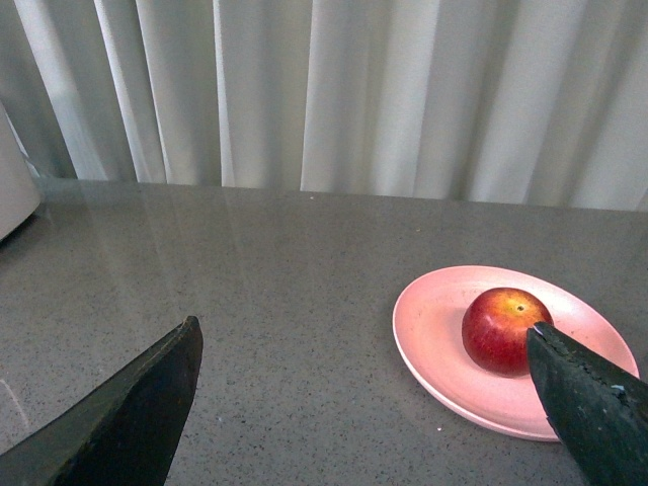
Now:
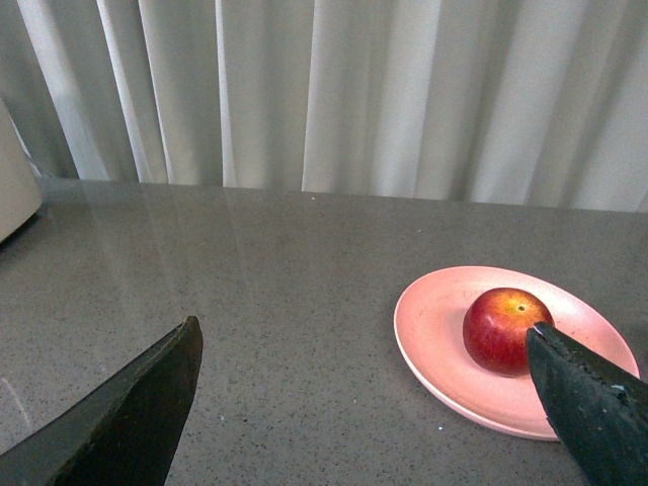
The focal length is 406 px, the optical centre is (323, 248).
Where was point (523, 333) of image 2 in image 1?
[523, 333]
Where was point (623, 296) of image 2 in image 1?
[622, 295]
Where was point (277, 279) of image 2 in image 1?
[276, 280]
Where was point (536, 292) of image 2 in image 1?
[535, 291]
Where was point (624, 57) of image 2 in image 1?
[623, 55]
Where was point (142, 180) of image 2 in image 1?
[140, 180]
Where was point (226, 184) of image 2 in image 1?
[224, 184]
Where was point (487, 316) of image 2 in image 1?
[486, 316]
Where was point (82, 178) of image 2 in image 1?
[80, 178]
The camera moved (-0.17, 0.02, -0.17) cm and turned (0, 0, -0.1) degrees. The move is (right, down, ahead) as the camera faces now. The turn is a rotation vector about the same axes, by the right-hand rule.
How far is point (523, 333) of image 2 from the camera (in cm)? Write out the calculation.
Same point in image 1: (523, 333)
Lens distortion: small
Corrected for the turn = (523, 333) rotated by (0, 0, 0.1) degrees = (523, 333)
Parallax in x = 523 - 523 = 0 px, too small to triangulate
Depth ~ 34.6 cm
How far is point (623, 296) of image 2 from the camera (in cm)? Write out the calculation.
Same point in image 1: (622, 295)
Lens distortion: small
Corrected for the turn = (622, 295) rotated by (0, 0, 0.1) degrees = (622, 296)
Parallax in x = 622 - 623 = -1 px, too small to triangulate
Depth ~ 49.3 cm
